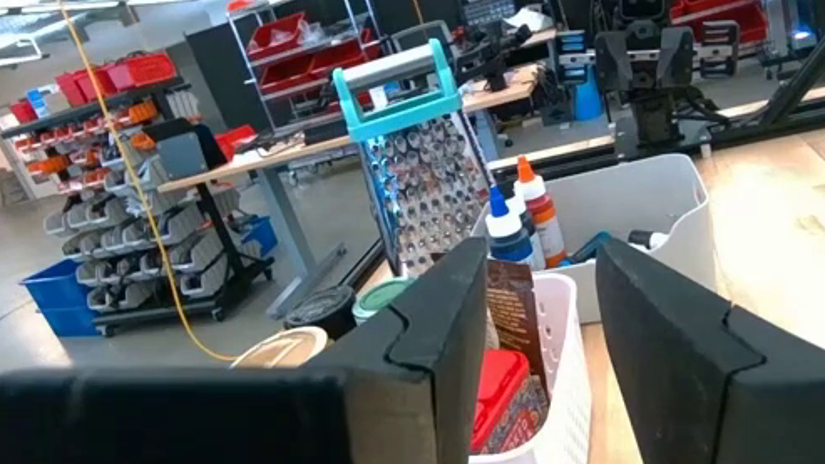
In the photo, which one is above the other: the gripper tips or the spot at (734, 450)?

The gripper tips.

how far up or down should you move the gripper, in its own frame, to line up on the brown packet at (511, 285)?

Down by 10.4 centimetres.

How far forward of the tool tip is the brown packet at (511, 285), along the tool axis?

Approximately 16.1 centimetres.

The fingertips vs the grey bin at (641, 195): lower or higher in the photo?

Lower.

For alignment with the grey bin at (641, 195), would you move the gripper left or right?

Right.

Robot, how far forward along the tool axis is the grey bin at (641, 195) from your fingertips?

Approximately 39.0 centimetres.

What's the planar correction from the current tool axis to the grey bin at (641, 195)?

Right by 13.1 centimetres; down by 14.4 centimetres.

